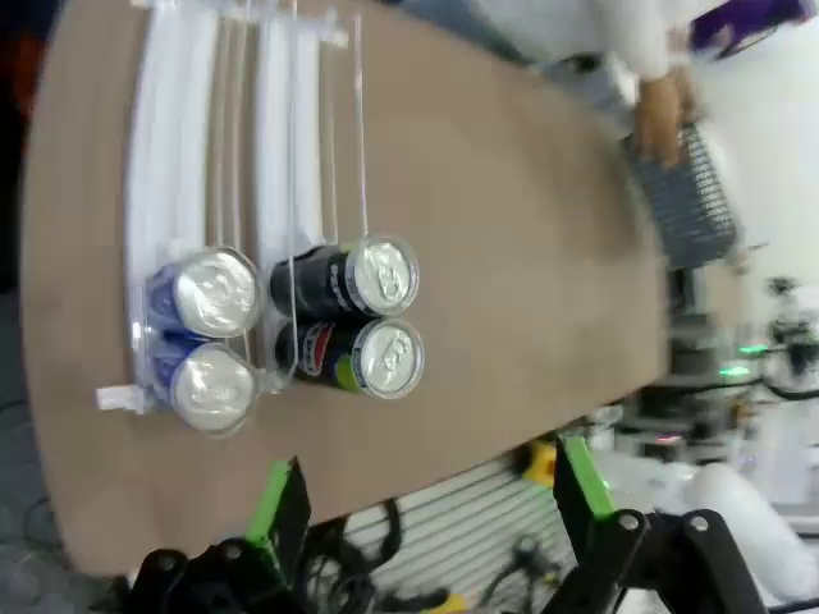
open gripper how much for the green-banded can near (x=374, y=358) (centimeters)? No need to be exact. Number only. 5
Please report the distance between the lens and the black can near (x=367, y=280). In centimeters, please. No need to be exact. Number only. 30
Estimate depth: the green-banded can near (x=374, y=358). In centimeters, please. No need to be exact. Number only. 30
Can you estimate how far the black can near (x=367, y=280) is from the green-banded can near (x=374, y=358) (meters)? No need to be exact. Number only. 0.05
